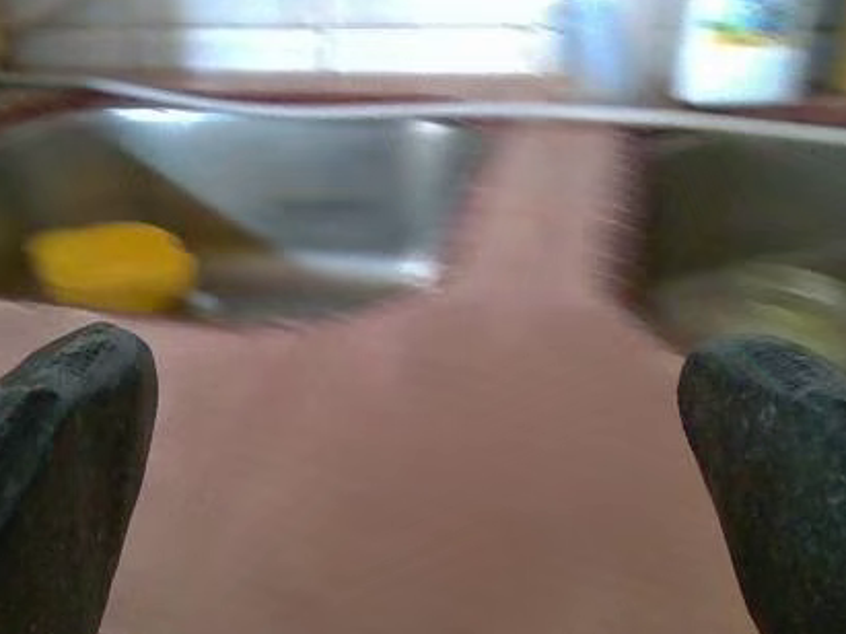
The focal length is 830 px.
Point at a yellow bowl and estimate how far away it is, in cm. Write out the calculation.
Pixel: (110, 266)
Opposite edges: (31, 267), (196, 267)
Apparent size = 196 - 31 = 165 px
Physical size: about 13.6 cm
Depth = focal length * physical size / apparent size = 830 * 13.6 / 165 = 68.4 cm
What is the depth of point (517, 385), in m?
0.284
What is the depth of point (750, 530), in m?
0.086
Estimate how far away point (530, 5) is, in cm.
63.4
